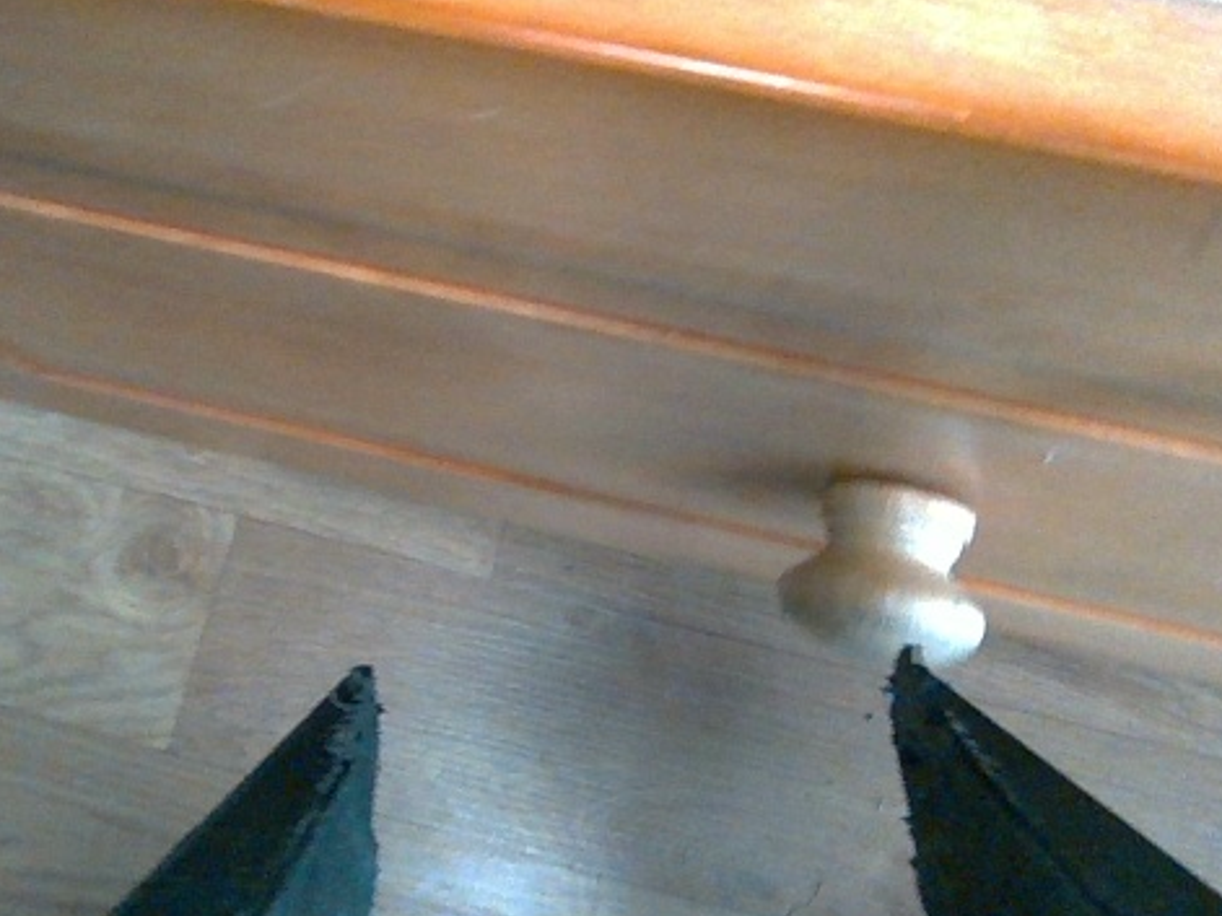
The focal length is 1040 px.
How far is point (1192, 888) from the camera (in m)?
0.069
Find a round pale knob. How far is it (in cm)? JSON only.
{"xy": [888, 574], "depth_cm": 11.7}
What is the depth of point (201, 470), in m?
0.488
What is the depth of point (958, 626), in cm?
11.6
